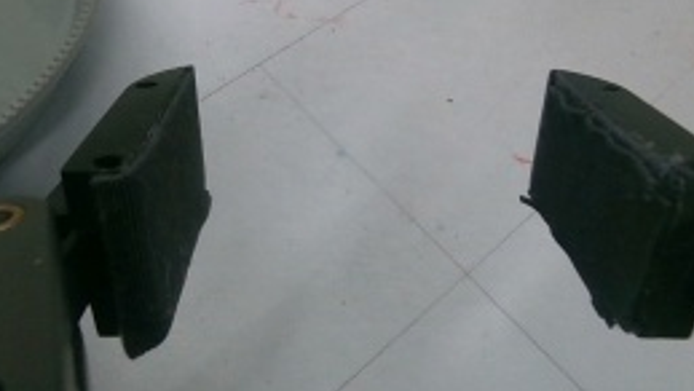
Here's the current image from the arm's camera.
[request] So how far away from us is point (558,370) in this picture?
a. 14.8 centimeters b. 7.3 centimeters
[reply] a
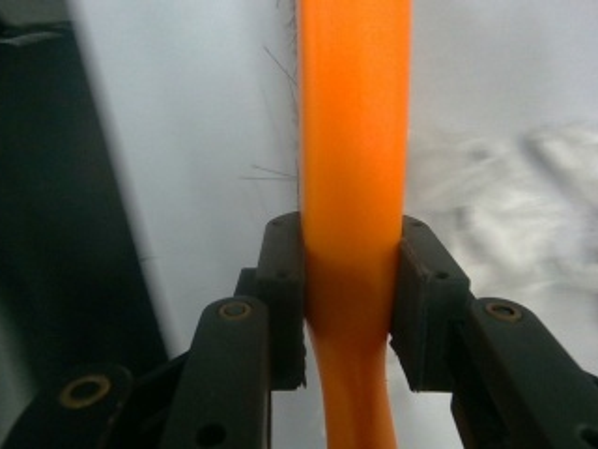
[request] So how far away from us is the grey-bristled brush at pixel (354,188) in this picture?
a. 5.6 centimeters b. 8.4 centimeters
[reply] b
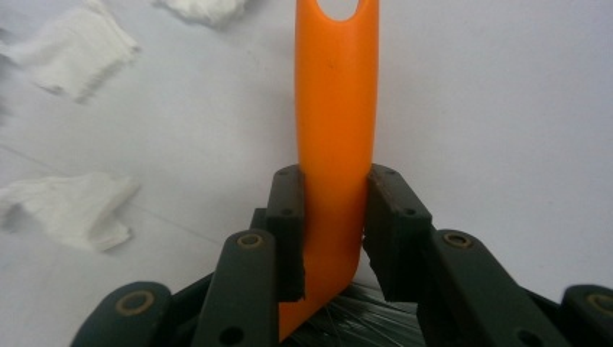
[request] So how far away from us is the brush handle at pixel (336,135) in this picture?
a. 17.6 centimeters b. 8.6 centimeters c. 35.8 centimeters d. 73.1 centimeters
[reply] b
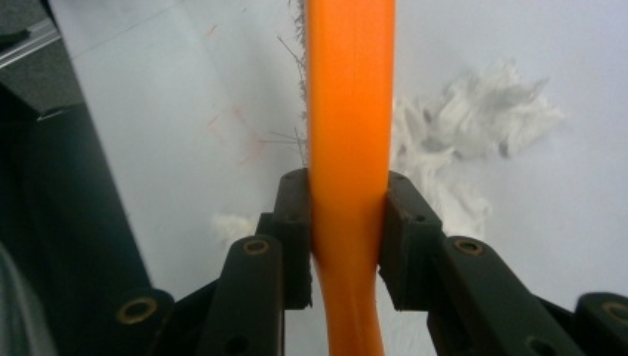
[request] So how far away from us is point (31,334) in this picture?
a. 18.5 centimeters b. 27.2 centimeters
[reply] b
